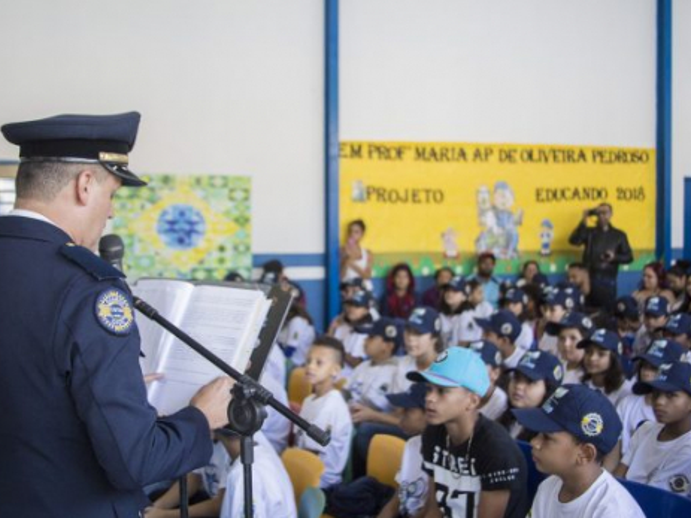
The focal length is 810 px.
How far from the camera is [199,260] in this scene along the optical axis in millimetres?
8599

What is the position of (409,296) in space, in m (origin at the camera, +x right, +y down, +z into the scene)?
(0.70, 0.41, 8.83)

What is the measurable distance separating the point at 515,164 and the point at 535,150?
313mm

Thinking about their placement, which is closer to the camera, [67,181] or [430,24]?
[67,181]

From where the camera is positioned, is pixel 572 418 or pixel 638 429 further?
pixel 638 429

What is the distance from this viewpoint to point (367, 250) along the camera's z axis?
9.07 meters

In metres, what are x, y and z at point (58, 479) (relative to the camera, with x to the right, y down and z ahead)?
(-0.51, 0.40, 1.45)

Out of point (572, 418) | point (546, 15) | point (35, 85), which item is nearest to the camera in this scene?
point (572, 418)

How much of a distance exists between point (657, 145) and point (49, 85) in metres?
7.21

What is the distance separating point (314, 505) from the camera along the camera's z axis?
2.49 m

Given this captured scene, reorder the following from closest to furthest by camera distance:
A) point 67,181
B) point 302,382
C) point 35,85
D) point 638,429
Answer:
point 67,181
point 638,429
point 302,382
point 35,85

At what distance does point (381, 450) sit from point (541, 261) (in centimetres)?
665

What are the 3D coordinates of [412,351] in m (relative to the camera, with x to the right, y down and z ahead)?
(0.40, 0.55, 4.83)

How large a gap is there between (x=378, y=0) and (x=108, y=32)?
9.79ft

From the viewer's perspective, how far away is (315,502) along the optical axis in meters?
2.49

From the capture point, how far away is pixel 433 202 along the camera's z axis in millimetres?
9317

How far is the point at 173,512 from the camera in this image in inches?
128

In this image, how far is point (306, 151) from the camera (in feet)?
29.3

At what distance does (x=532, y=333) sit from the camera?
20.1ft

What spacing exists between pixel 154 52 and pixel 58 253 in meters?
7.49

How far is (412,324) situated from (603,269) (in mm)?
5192

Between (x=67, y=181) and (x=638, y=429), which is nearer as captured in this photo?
(x=67, y=181)

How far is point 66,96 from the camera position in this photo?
8.29 meters
